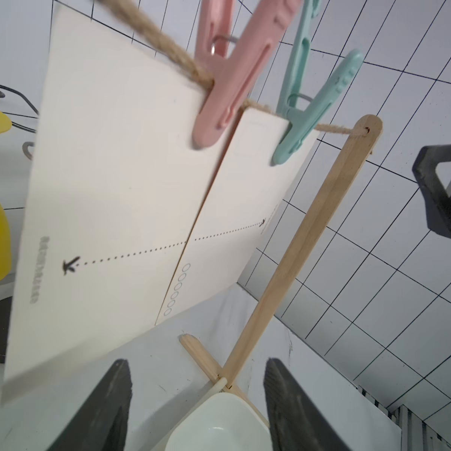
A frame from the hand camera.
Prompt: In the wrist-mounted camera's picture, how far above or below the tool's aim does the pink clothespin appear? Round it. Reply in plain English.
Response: You need 9 cm up.

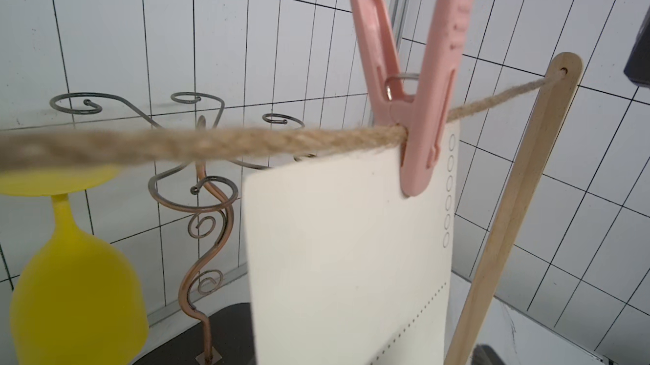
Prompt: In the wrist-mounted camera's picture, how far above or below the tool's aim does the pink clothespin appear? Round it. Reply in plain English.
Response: You need 6 cm up.

